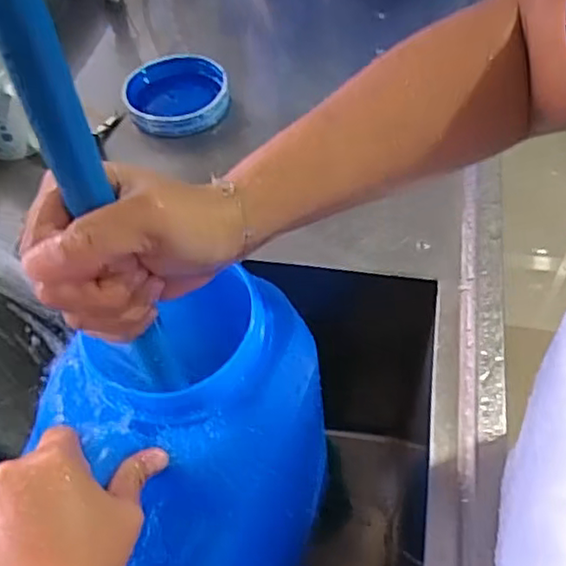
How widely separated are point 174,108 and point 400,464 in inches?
21.18

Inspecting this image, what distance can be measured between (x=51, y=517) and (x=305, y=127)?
0.231 metres

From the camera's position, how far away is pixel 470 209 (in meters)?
0.645

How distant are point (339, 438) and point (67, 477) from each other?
583mm

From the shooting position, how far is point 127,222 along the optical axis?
0.863 ft

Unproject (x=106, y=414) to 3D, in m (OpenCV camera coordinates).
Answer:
(-0.109, 0.082, 0.388)

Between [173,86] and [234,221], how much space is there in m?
0.533

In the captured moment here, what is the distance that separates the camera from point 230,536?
376 mm

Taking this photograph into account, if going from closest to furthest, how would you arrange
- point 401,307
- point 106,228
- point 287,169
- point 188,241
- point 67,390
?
point 106,228 → point 188,241 → point 287,169 → point 67,390 → point 401,307

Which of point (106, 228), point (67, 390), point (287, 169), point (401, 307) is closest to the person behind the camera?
point (106, 228)

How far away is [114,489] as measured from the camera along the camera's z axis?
0.339 metres

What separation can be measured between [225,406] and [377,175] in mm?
161

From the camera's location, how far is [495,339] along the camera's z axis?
0.551m

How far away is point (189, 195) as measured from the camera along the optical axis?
299mm

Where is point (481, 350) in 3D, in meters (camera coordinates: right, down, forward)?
(0.173, 0.059, 0.544)

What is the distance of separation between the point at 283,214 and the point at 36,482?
179 millimetres

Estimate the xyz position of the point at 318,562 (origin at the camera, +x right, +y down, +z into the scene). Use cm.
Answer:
(4.5, 35.6, 77.5)

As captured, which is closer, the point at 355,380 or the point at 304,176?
the point at 304,176

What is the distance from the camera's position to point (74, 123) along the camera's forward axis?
0.247m

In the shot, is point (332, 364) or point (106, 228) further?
point (332, 364)

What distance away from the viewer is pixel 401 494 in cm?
81.8

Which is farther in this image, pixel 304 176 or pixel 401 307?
pixel 401 307

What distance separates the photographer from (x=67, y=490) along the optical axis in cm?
30.6
